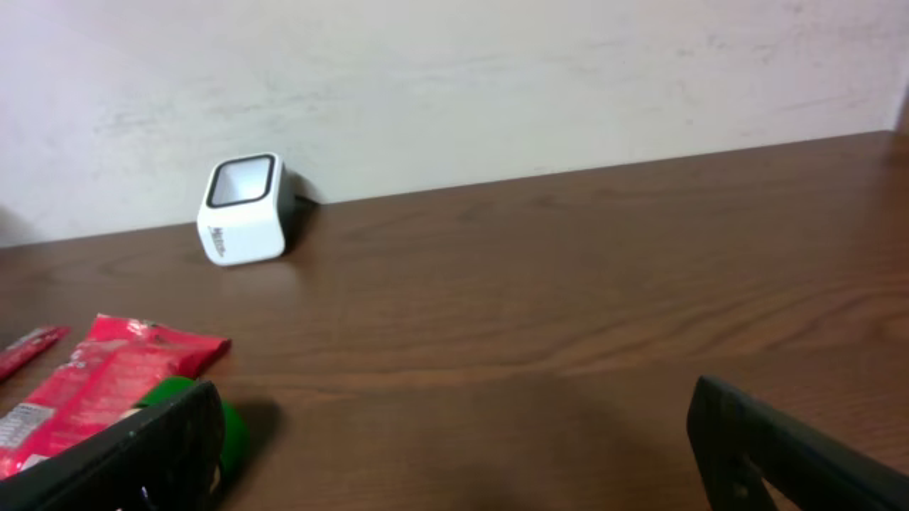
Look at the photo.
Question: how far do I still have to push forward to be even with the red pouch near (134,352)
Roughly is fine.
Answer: Approx. 21 centimeters.

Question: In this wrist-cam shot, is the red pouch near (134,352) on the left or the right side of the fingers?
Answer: Easy: left.

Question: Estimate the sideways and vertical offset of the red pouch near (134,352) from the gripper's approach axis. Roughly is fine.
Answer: Move the gripper 24 centimeters left and 14 centimeters down.

